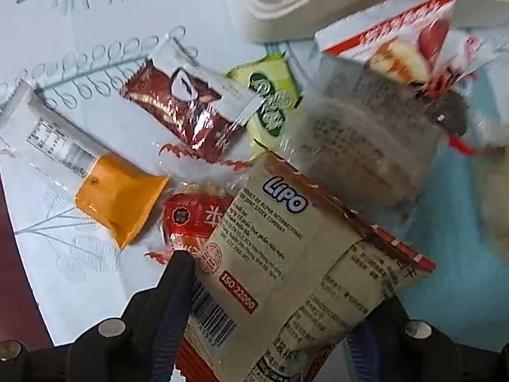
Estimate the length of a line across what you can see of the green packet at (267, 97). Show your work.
Physical size: about 5.1 cm
Opposite edges: (254, 61), (280, 133)
Apparent size = sqrt((280 - 254)^2 + (133 - 61)^2) = 77 px
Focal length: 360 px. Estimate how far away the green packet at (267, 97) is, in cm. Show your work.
Distance = focal length * physical size / apparent size = 360 * 5.1 / 77 = 23.8 cm
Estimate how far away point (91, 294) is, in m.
0.212
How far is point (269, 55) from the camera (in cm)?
25.2
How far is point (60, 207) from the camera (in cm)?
21.3
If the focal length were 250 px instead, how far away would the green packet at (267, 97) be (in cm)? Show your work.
Distance = focal length * physical size / apparent size = 250 * 5.1 / 77 = 16.6 cm
